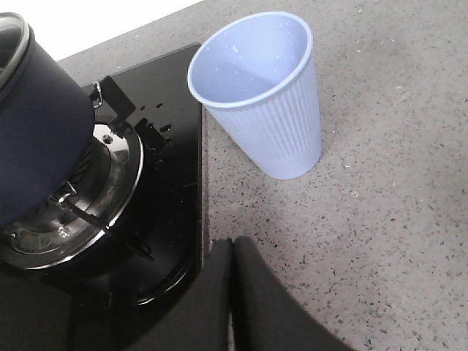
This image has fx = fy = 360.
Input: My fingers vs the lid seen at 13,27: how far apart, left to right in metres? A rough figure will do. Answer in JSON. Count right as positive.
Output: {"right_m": -0.18}
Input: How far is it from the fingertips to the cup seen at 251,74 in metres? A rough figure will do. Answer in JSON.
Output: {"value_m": 0.19}
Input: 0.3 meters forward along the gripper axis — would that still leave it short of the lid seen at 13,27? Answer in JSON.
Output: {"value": false}
